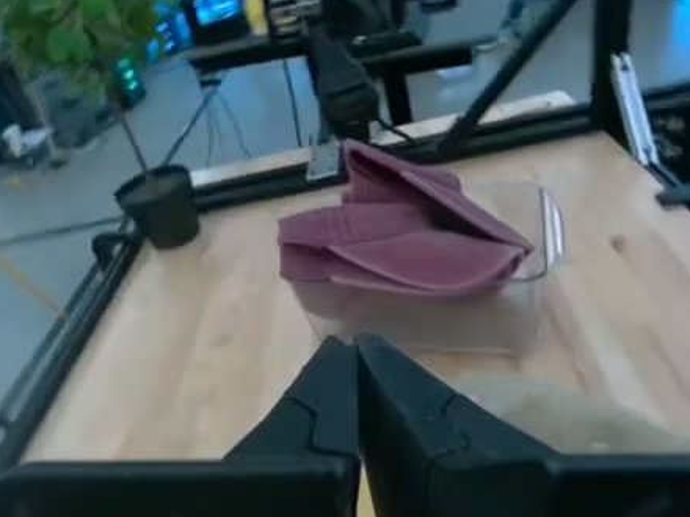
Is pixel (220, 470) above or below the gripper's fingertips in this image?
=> Pixel (220, 470) appears below the gripper's fingertips in the image.
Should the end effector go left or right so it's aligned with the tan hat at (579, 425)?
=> The answer is right.
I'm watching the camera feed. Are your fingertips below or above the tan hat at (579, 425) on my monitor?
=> In the picture, the fingertips are above the tan hat at (579, 425).
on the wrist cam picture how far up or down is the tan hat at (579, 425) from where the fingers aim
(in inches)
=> Approximately 4.3 in down.
